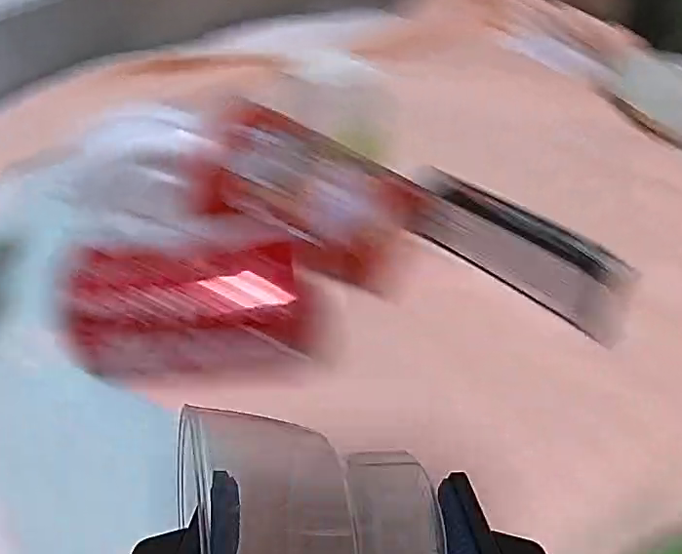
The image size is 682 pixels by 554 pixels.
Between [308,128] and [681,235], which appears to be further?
[681,235]

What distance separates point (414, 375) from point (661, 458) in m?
0.123

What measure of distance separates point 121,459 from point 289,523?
151 millimetres

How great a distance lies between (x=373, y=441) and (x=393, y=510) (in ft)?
0.420

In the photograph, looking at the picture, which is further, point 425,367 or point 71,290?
point 425,367

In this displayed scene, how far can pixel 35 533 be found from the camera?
0.207 m

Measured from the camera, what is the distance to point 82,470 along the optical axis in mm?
231

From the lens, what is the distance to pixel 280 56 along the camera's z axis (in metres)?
0.522

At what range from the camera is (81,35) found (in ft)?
1.565

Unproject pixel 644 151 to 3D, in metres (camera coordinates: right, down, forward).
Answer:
(0.247, -0.107, 0.440)

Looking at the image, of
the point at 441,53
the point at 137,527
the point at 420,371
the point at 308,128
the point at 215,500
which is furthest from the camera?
the point at 441,53

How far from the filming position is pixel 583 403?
25.5cm

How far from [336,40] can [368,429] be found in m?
0.413

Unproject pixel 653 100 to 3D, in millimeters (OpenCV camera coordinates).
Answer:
(291, -171, 493)

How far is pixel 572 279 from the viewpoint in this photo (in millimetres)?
276

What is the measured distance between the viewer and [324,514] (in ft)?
0.376

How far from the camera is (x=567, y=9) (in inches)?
23.22

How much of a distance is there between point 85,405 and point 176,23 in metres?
0.399

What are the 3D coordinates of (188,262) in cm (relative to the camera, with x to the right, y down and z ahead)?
(-6.2, -0.6, 23.8)

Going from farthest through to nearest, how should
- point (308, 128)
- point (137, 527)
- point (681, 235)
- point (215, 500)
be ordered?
point (681, 235), point (308, 128), point (137, 527), point (215, 500)

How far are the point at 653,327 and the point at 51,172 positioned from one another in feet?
1.399

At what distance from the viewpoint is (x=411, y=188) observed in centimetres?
28.8
